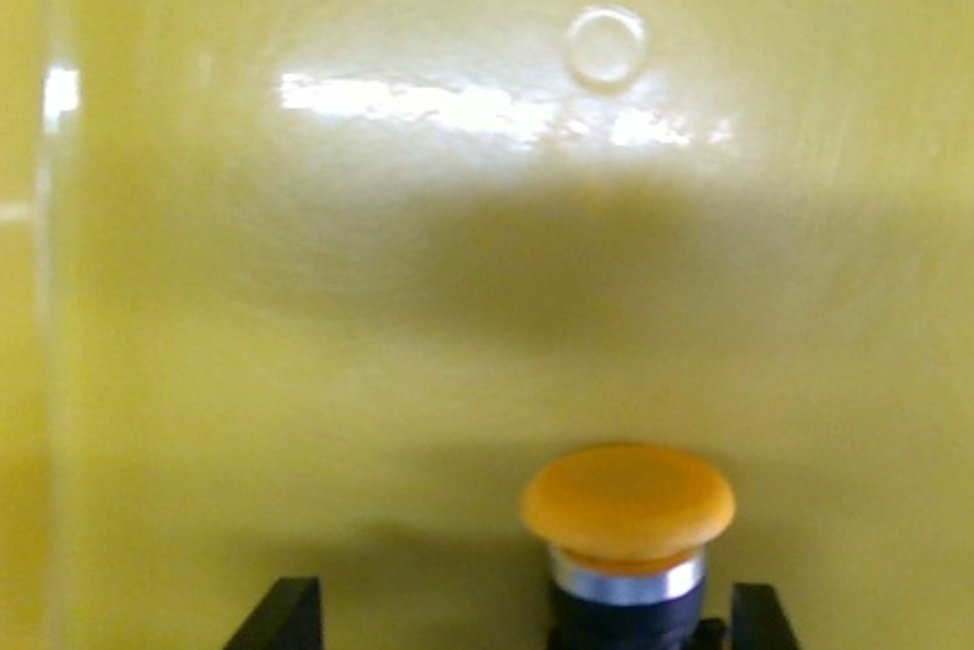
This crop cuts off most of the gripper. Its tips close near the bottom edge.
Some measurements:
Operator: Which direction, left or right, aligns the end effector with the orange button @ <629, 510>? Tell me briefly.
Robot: The answer is right.
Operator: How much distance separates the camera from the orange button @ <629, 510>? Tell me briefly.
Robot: Roughly 16 cm.
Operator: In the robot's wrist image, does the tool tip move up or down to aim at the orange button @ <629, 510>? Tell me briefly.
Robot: Move the hand up.
